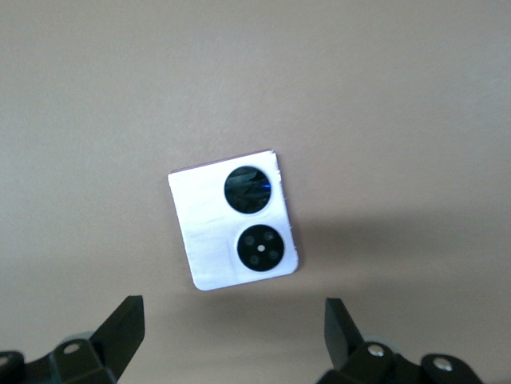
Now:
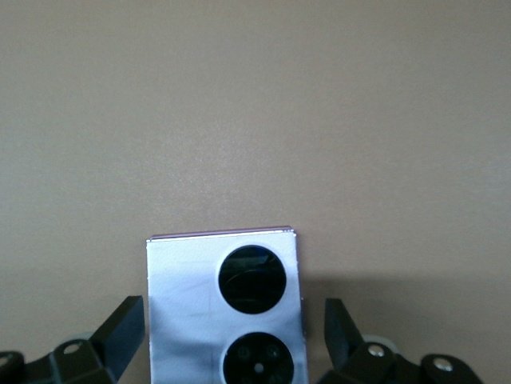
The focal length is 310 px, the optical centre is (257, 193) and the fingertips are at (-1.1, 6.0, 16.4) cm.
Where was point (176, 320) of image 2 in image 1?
[199, 226]
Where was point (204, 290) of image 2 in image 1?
[215, 202]
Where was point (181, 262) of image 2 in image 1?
[196, 185]
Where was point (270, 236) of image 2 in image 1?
[256, 157]
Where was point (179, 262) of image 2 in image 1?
[194, 185]
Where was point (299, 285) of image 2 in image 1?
[282, 191]
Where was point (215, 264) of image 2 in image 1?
[220, 183]
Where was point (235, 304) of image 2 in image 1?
[238, 208]
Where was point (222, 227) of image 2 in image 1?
[221, 157]
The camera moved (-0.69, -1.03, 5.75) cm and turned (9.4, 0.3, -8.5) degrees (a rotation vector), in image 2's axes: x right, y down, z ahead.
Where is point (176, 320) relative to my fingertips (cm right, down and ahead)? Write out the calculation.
In image 1: (199, 226)
Lens distortion: small
With the camera's turn undone = (199, 226) rotated by (-9.4, -0.3, 8.5) degrees = (187, 269)
Parallax in y = 269 − 320 = -51 px
Pixels from centre = 269 − 193 = 76 px
Depth = (focal length × move down − pixels from centre × move ahead) ÷ parallax = (310 × (-1.03) − 76 × 5.75) ÷ (-51) = (-319.3 − 437) ÷ (-51) = -756.3 ÷ (-51) = 14.8 cm
Right of the camera = (x − centre x) × depth ÷ focal length = (176 − 257) × 14.8 ÷ 310 = -3.9 cm
Down from the camera = (y − centre y) × depth ÷ focal length = (320 − 193) × 14.8 ÷ 310 = 6.1 cm
From the fingertips = (right, down, depth) − fingertips = (-3.9, 6.1, 14.8) − (-1.1, 6.0, 16.4) = (-2.8, 0.1, -1.6) cm
If I closed now, would that point be between the fingertips? maybe
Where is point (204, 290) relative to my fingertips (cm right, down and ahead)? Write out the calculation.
In image 1: (215, 202)
Lens distortion: small
With the camera's turn undone = (215, 202) rotated by (-9.4, -0.3, 8.5) degrees = (208, 247)
Parallax in y = 247 − 290 = -43 px
Pixels from centre = 247 − 193 = 54 px
Depth = (focal length × move down − pixels from centre × move ahead) ÷ parallax = (310 × (-1.03) − 54 × 5.75) ÷ (-43) = (-319.3 − 310.5) ÷ (-43) = -629.8 ÷ (-43) = 14.6 cm
Right of the camera = (x − centre x) × depth ÷ focal length = (204 − 257) × 14.6 ÷ 310 = -2.5 cm
Down from the camera = (y − centre y) × depth ÷ focal length = (290 − 193) × 14.6 ÷ 310 = 4.6 cm
From the fingertips = (right, down, depth) − fingertips = (-2.5, 4.6, 14.6) − (-1.1, 6.0, 16.4) = (-1.4, -1.4, -1.8) cm
If I closed now, would that point be between the fingertips? maybe
